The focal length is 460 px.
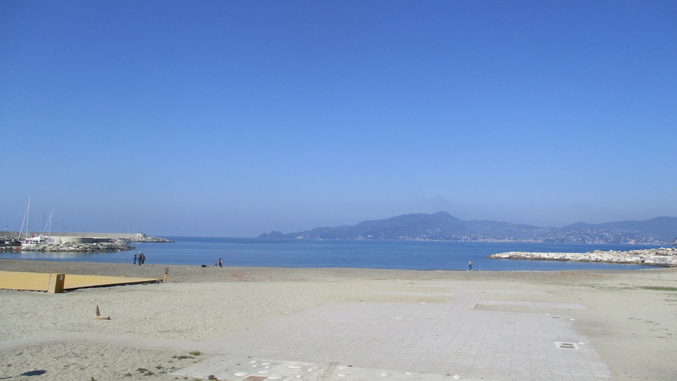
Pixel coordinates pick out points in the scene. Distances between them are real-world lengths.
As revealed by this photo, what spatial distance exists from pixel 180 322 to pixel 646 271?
43650mm

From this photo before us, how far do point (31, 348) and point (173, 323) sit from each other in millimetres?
3596

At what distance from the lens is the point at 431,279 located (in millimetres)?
30172

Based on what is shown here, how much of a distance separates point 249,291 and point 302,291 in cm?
243

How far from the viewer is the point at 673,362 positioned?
8664 mm

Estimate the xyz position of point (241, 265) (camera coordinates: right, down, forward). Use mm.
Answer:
(-11836, 9111, 56125)

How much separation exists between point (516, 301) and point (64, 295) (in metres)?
17.1

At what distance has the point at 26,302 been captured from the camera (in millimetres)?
15203

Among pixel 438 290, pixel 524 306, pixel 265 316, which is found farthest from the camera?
pixel 438 290

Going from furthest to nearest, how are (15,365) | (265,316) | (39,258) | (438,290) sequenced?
(39,258) → (438,290) → (265,316) → (15,365)

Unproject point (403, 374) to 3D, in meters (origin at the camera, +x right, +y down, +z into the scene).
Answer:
(1.09, 3.08, 7.70)

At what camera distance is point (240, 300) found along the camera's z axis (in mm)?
17312

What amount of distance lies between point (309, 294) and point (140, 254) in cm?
3056

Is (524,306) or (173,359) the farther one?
(524,306)

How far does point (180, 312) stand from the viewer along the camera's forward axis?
14.1 m

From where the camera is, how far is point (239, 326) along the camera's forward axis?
12000 millimetres

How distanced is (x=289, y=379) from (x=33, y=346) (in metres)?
5.79

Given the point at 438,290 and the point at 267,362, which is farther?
the point at 438,290

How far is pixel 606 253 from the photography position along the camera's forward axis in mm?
70062

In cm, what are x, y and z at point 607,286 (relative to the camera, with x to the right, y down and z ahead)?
(1455, 518, 2481)

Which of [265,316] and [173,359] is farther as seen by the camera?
[265,316]

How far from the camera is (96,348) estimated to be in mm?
9273

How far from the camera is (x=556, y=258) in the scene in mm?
68188
